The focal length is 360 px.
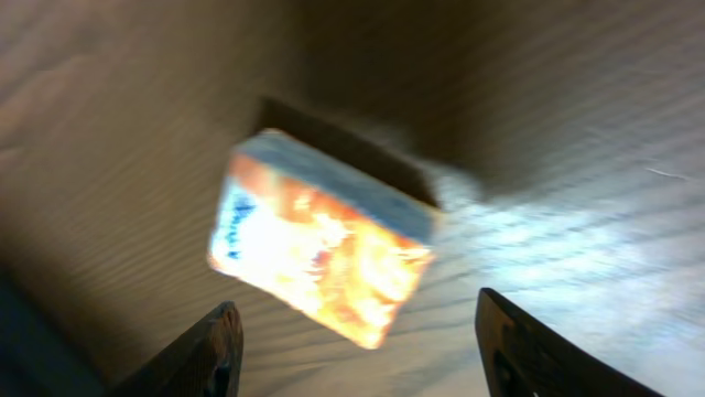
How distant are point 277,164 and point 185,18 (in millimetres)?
69

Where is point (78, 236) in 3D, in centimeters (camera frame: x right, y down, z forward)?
(-15.9, 2.3, 20.8)

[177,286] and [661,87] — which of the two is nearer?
[661,87]

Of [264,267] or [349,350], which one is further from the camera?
[349,350]

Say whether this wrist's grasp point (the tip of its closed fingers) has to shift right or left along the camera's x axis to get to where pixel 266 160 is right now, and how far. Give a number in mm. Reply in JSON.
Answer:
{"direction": "left", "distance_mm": 27}

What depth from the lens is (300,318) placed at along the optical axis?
17.6 cm

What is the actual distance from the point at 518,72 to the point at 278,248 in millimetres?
96

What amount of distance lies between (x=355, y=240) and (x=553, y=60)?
0.079 m

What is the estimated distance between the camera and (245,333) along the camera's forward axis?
194 millimetres

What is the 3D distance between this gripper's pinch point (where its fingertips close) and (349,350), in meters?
0.088

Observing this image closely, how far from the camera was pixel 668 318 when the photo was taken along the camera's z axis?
119mm

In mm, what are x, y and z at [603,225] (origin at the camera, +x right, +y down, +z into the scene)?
(82, 9, 114)

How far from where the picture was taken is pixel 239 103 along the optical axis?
0.139 meters

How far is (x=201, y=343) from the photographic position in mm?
71

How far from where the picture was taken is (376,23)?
113 mm

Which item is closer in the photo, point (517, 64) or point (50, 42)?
point (517, 64)

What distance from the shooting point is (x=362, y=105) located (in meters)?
0.124

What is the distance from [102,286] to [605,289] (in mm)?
262

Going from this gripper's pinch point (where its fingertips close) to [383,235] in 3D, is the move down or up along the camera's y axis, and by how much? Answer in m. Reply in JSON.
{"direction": "up", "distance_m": 0.023}

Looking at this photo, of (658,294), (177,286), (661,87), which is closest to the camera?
(661,87)

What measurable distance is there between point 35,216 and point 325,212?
8.12 inches

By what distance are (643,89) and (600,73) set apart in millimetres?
12

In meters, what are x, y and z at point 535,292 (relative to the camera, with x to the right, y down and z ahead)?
(0.069, 0.035, 0.131)

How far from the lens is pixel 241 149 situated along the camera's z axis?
122mm

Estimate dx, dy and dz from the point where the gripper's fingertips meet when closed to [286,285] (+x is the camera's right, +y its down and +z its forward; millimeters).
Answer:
(-23, -2, 38)

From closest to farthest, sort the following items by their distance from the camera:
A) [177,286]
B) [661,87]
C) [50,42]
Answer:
1. [661,87]
2. [50,42]
3. [177,286]

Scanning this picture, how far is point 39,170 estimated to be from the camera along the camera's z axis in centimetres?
19.6
